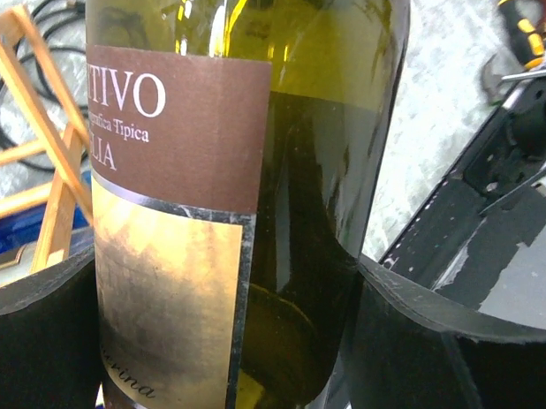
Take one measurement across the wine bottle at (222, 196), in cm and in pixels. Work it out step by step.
Physical size ≈ 6.7 cm
Endpoints: (93, 196), (372, 196)
Size in pixels = 372 - 93 = 279 px
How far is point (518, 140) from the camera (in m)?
0.45
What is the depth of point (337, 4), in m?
0.07
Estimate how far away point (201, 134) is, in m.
0.07
